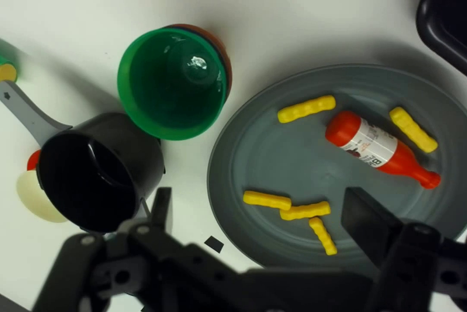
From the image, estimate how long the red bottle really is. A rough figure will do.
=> 11 cm
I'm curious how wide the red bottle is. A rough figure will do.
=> 3 cm
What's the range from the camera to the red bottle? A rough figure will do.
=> 28 cm
